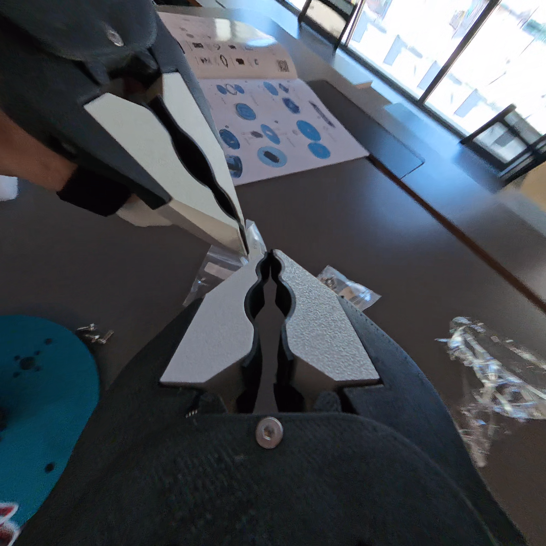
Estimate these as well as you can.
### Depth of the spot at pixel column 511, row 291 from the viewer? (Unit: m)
About 0.296 m.

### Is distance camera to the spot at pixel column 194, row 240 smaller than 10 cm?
Nope

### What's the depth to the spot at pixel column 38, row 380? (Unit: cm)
Estimated at 14.0 cm.

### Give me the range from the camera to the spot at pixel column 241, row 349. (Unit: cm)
It's roughly 7.3 cm from the lens.

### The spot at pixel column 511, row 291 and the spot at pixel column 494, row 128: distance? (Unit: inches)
Roughly 76.1 in in a straight line.

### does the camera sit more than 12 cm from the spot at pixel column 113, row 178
Nope

